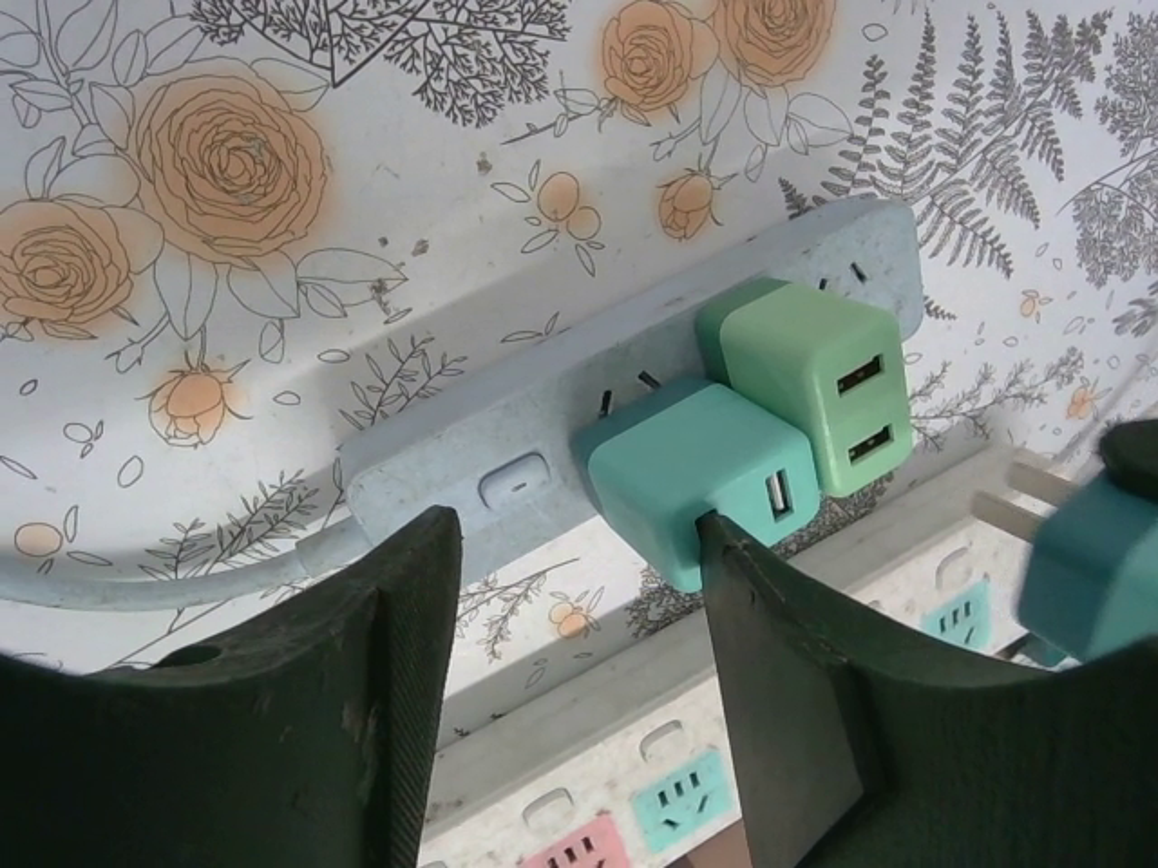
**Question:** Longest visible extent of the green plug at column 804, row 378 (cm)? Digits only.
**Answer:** 5.5

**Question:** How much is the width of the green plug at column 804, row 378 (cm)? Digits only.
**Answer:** 3.2

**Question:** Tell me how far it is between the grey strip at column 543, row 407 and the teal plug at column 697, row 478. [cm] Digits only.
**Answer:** 4.6

